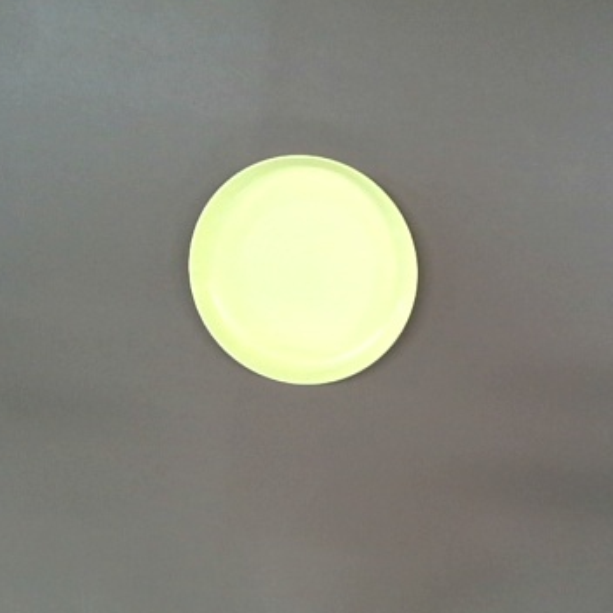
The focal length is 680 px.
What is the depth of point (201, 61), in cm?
51.3
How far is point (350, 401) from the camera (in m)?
0.602
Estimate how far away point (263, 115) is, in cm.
52.6
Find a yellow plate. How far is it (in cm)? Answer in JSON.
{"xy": [303, 258], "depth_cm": 55.9}
